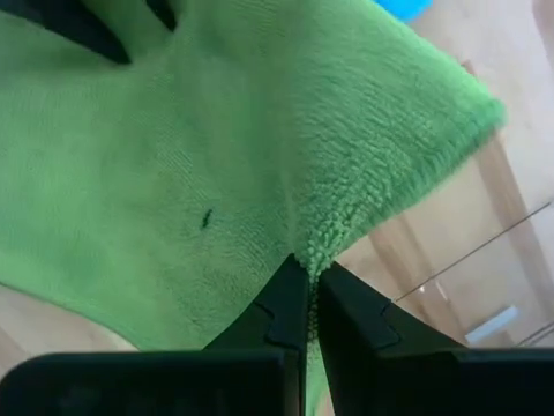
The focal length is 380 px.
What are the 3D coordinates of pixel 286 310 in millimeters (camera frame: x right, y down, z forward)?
(2, 19, 72)

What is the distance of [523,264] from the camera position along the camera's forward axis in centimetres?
25.0

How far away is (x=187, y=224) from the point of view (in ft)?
0.650

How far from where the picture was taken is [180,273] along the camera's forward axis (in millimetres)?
203

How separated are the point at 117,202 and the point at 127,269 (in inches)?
1.47

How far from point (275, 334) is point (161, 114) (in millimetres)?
153

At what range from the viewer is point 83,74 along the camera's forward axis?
0.597 feet

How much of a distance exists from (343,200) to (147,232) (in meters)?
0.137

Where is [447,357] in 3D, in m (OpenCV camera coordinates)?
(0.018, 0.015, 0.038)

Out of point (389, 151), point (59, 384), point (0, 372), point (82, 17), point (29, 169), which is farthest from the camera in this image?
point (0, 372)

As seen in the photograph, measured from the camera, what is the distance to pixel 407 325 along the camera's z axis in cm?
6.6

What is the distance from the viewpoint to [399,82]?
10.2 centimetres

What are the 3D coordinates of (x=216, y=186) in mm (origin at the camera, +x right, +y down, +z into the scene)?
(-30, -11, 191)

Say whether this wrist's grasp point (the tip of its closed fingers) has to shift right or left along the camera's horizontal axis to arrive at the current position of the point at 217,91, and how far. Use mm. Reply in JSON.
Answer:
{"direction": "left", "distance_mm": 40}

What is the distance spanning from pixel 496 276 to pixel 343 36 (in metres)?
0.216

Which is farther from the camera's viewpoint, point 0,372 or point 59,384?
point 0,372

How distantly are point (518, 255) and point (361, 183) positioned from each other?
8.25 inches

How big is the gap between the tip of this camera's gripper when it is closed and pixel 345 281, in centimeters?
2.2

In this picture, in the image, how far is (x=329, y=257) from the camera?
9.5 cm

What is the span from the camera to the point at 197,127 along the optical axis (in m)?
0.186

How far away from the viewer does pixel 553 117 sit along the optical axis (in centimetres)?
22.6

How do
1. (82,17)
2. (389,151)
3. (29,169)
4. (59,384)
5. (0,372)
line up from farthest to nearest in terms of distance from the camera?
(0,372) > (29,169) > (82,17) > (389,151) > (59,384)

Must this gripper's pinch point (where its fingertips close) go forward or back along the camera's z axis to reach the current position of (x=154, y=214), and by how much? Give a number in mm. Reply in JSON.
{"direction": "forward", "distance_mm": 91}

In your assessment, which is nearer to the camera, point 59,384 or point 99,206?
point 59,384

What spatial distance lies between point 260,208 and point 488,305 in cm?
18.3

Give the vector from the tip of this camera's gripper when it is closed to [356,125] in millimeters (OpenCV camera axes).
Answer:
(9, -41, -8)

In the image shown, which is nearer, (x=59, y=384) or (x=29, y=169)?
(x=59, y=384)
